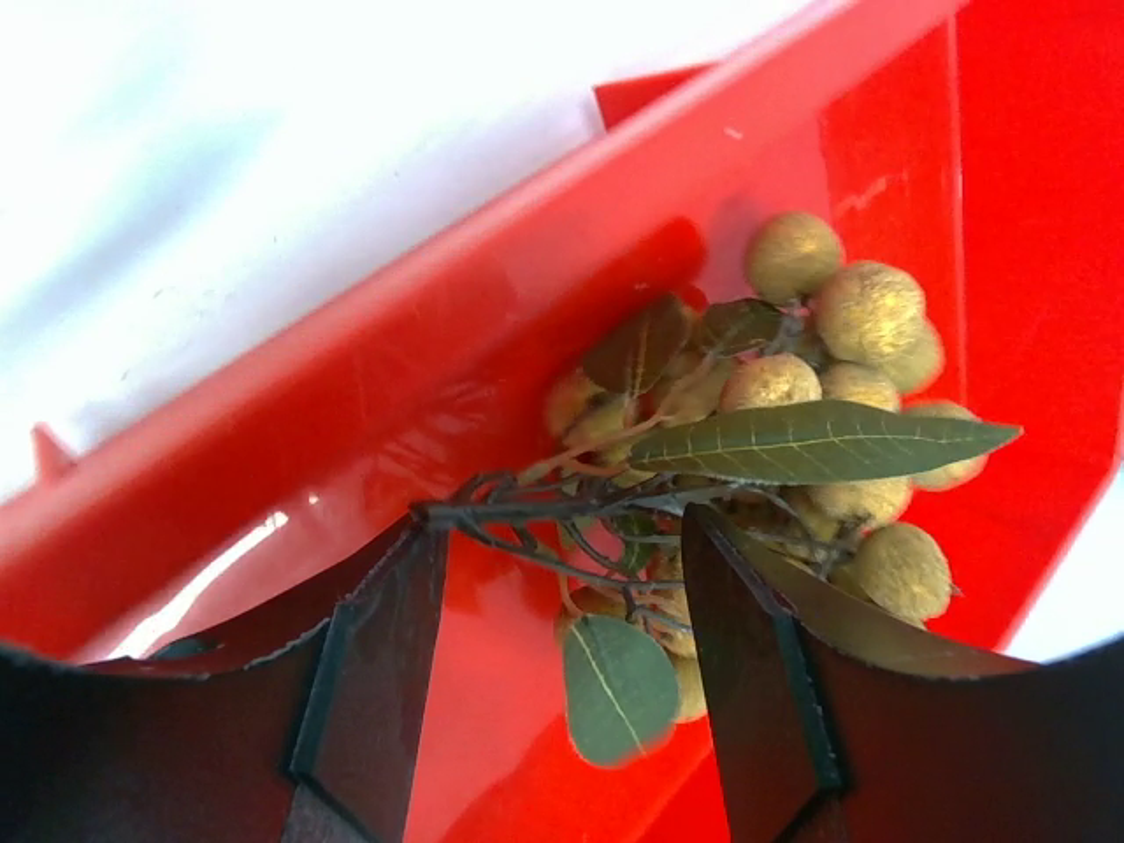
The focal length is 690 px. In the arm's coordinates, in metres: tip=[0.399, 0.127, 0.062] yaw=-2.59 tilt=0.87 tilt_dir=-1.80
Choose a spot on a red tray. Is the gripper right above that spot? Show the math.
Red tray: at (958, 141)
Where the gripper would land: (545, 510)
Gap right in the picture ≈ 0.262 m
Gap up in the picture ≈ 0.094 m
Picture right, in the arm's axes = (cos(yaw), sin(yaw)) = (cos(-2.59), sin(-2.59)) = (-0.852, -0.524)
Picture up, in the arm's axes = (-sin(yaw), cos(yaw)) = (0.524, -0.852)
Move = gap right × picture right + gap up × picture up = 0.262 × (-0.852, -0.524) + 0.094 × (0.524, -0.852) = (-0.174, -0.217) m
Target = tip + move = (0.399, 0.127) + (-0.174, -0.217) = (0.225, -0.090) m
Distance to move = √((-0.174)² + (-0.217)²) = 0.278 m
Lined up (within 0.02 m)? 0.278 ≥ 0.02, so no
